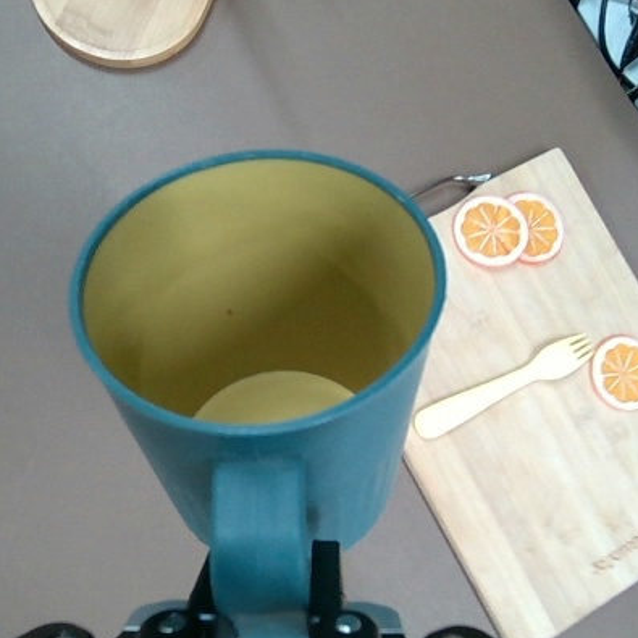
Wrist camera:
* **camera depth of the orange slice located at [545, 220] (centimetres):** 50
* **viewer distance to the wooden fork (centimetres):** 49
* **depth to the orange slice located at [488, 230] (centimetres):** 49
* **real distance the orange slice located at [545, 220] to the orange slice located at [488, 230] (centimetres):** 5
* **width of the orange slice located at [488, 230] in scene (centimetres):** 6
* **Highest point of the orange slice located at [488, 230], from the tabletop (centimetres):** 2
